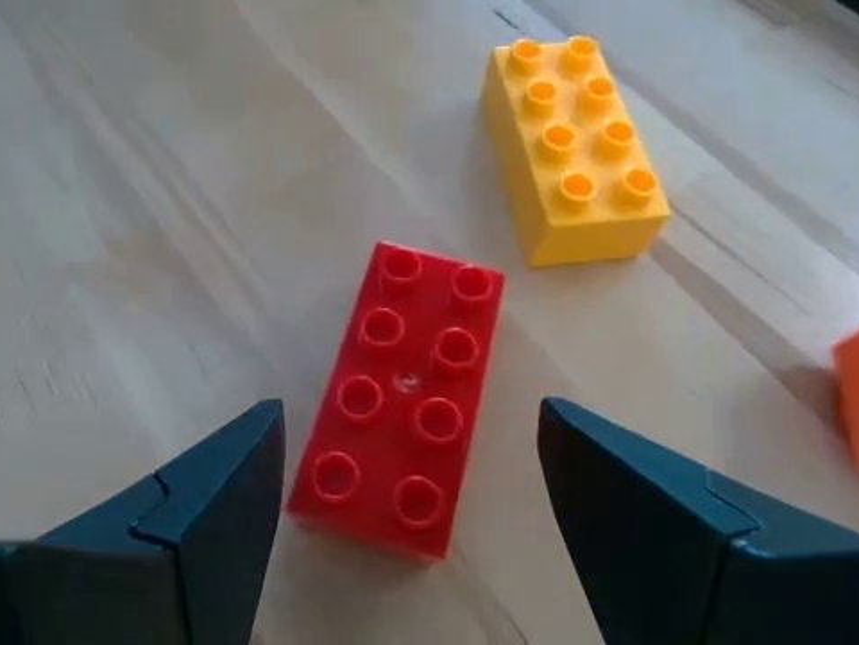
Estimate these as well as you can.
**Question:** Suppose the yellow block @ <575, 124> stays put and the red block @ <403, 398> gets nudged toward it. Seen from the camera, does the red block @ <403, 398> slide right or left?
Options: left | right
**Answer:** right

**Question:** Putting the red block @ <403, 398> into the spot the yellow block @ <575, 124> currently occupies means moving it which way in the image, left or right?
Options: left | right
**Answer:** right

